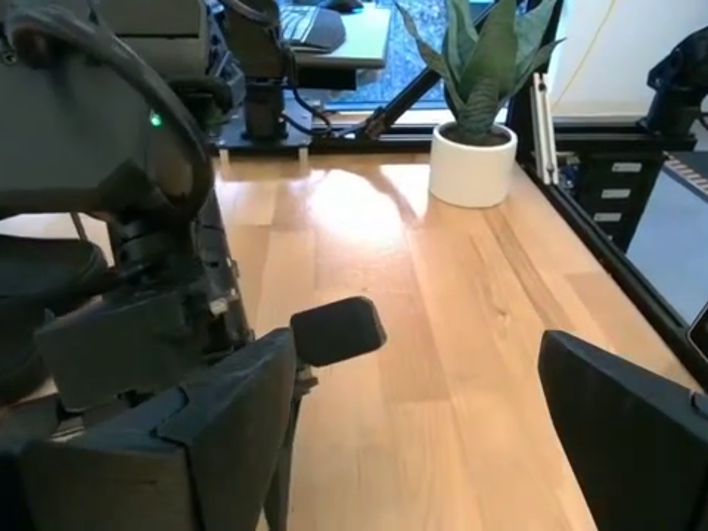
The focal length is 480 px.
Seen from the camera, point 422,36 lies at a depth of 0.495 meters.
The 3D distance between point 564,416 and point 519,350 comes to 0.291 meters.
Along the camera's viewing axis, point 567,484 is 0.276 meters out.
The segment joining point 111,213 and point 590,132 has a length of 0.700 meters.
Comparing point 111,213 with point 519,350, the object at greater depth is point 519,350.
